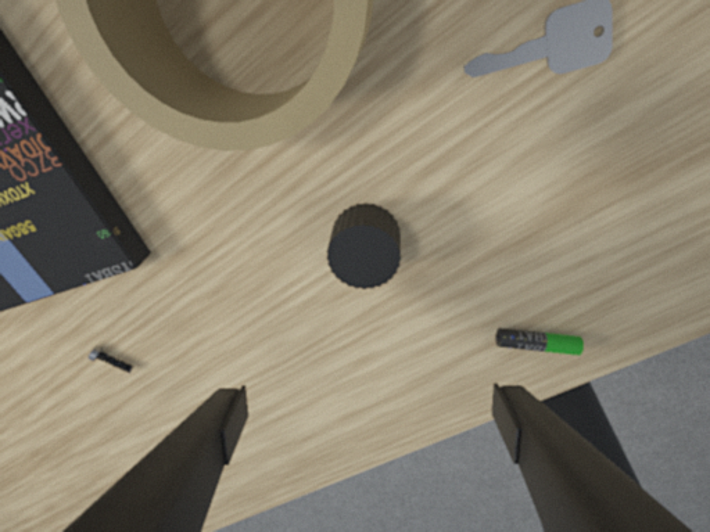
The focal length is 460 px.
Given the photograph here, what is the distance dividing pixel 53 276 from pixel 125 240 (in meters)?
0.05

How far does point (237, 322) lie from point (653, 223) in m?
0.22

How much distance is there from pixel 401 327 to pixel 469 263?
0.05m

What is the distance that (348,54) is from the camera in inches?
5.59

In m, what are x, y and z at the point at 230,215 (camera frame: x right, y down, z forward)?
(-0.061, -0.025, 0.228)

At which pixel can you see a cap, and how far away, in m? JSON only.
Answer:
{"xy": [365, 247], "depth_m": 0.205}

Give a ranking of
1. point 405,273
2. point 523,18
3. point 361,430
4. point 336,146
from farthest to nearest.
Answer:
point 361,430, point 405,273, point 336,146, point 523,18

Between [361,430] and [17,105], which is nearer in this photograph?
[17,105]

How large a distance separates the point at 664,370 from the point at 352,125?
1341mm

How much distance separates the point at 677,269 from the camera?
0.741 ft

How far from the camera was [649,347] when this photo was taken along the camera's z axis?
0.825 ft

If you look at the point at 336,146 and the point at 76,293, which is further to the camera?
the point at 76,293

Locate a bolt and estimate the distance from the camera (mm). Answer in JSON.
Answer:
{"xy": [108, 359], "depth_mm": 279}

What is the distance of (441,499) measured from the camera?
62.05 inches

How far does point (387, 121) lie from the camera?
0.20 metres

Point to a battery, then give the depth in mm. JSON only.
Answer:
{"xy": [540, 341], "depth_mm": 243}

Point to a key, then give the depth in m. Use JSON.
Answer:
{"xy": [559, 42], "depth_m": 0.176}

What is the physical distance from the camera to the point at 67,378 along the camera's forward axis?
29.9 centimetres

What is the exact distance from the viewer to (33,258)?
0.23 m

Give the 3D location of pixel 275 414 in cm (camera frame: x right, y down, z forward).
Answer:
(-5.2, 9.8, 30.3)

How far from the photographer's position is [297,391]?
0.950 feet
